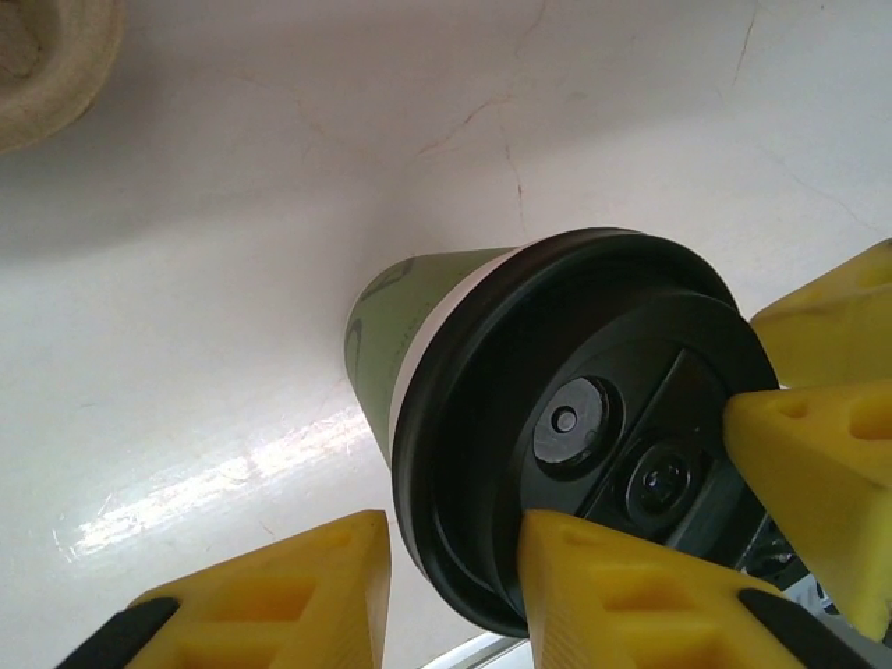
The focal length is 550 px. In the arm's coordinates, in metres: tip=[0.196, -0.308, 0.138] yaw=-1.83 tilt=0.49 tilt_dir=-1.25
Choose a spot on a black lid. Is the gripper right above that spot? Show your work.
Black lid: pixel (572, 389)
Spot straight below the gripper: (453, 534)
Gap right in the image ≈ 0.022 m
Gap up in the image ≈ 0.023 m
Image right, in the arm's axes = (cos(yaw), sin(yaw)) = (cos(-1.83), sin(-1.83)) = (-0.256, -0.967)
Image up, in the arm's axes = (-sin(yaw), cos(yaw)) = (0.967, -0.256)
Move = gap right * image right + gap up * image up = 0.022 * (-0.256, -0.967) + 0.023 * (0.967, -0.256) = (0.017, -0.027) m
Target = tip + move = (0.196, -0.308) + (0.017, -0.027) = (0.213, -0.335) m
Length of the move = sqrt(0.017^2 + (-0.027)^2) = 0.032 m
Lined up (within 0.02 m)? 0.032 >= 0.02, so no
